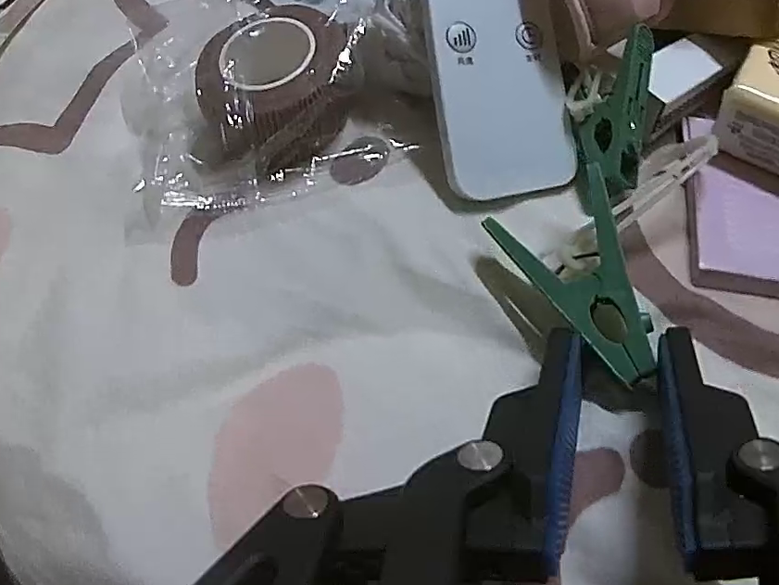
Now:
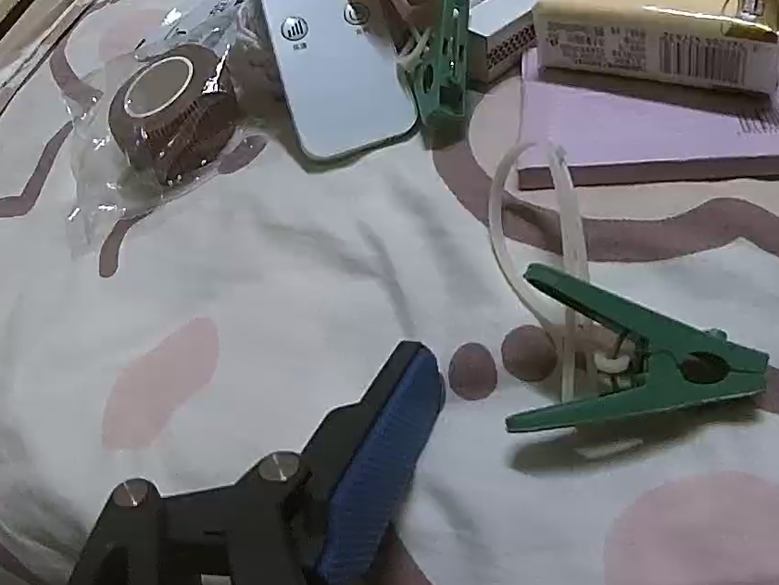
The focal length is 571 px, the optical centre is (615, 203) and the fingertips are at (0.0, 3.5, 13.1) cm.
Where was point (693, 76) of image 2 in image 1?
out of view
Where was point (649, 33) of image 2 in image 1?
out of view
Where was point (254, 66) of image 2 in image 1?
[390, 58]
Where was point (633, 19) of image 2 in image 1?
out of view
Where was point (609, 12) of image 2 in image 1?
out of view
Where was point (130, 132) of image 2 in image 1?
[226, 103]
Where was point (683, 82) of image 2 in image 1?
out of view
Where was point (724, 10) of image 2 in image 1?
out of view
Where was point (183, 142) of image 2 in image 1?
[295, 133]
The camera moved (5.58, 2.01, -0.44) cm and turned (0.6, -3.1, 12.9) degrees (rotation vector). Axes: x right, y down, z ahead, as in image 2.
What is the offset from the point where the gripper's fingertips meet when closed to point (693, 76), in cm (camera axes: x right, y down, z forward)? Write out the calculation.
Match in image 1: out of view, so can't triangulate
Depth ≈ 15.9 cm
Right of the camera = (x - centre x) * depth / focal length = (693 - 615) * 15.9 / 571 = 2.2 cm
Down from the camera = (y - centre y) * depth / focal length = (76 - 203) * 15.9 / 571 = -3.5 cm
From the fingertips = (right, down, depth) - fingertips = (2.2, -3.5, 15.9) - (0.0, 3.5, 13.1) = (2.2, -7.0, 2.8) cm
If I closed now, would that point be between the fingertips? no
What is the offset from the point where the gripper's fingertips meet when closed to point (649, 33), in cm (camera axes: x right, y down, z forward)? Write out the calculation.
Match in image 1: out of view, so can't triangulate
Depth ≈ 15.2 cm
Right of the camera ≈ 1.0 cm
Down from the camera ≈ -4.7 cm
From the fingertips = (right, down, depth) - fingertips = (1.0, -4.7, 15.2) - (0.0, 3.5, 13.1) = (1.0, -8.2, 2.1) cm
If I closed now, would that point be between the fingertips? no
